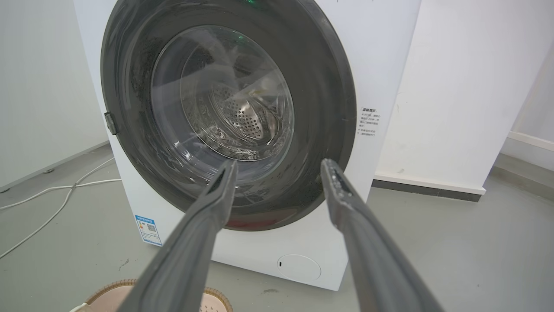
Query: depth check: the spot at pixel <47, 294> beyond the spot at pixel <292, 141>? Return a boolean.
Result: true
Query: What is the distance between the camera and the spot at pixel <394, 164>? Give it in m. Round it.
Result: The spot at pixel <394, 164> sits about 0.99 m away.
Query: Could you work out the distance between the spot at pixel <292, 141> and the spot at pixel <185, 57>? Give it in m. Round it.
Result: About 0.26 m apart.
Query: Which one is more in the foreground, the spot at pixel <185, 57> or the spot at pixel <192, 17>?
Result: It's the spot at pixel <192, 17>.
